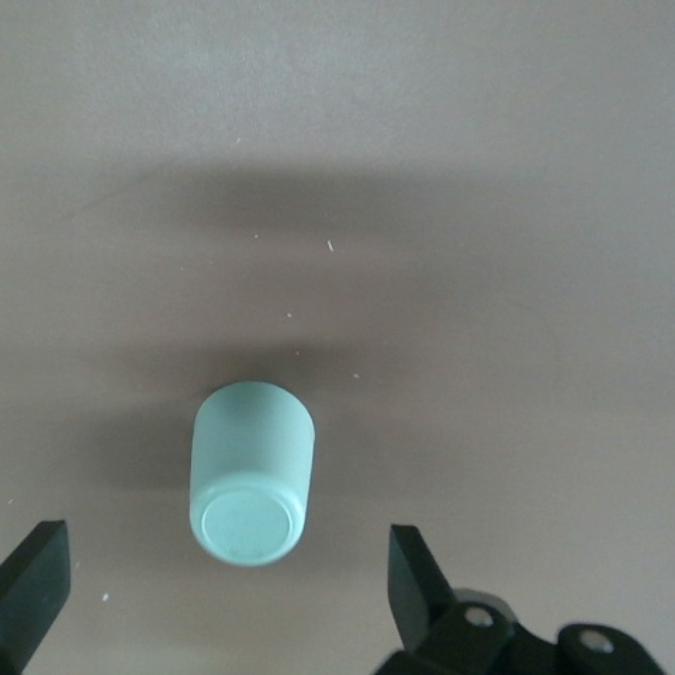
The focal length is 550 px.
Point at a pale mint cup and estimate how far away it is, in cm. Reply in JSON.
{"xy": [255, 474], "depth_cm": 26.2}
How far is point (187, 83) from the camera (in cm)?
26.4
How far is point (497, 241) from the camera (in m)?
0.291
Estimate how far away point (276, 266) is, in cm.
29.8
